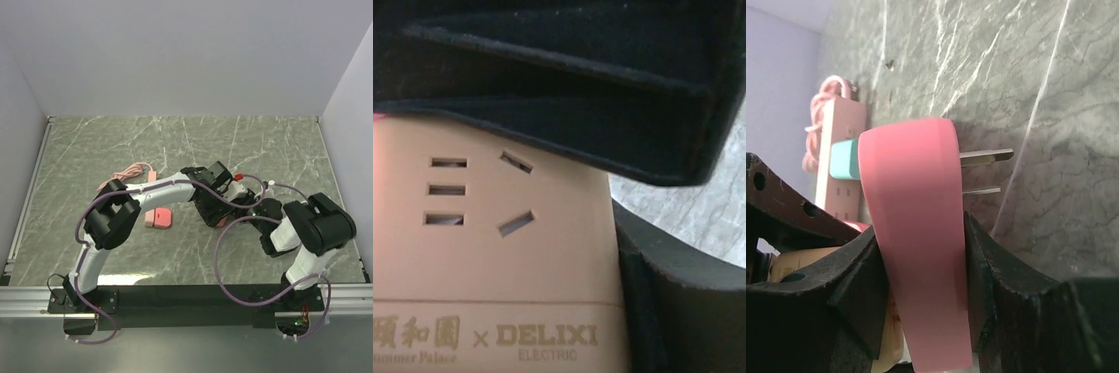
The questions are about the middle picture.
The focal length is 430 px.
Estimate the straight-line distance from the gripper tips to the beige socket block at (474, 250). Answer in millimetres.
Approximately 67 millimeters
